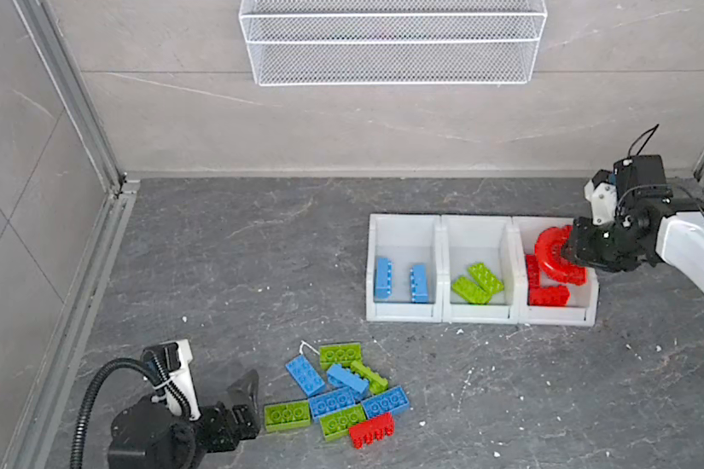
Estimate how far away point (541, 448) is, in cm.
89.1
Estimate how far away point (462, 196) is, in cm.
120.6
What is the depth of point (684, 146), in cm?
122.4
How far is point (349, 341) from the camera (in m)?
1.00
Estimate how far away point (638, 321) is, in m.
1.03
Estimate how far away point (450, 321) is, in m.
1.01
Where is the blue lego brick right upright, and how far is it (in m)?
(384, 267), 1.051 m
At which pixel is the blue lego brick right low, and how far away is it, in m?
(420, 284), 1.031 m
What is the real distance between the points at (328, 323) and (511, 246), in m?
0.33
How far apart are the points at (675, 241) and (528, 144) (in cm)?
55.4
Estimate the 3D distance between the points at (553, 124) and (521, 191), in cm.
14.1
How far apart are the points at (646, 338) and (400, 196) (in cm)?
49.8
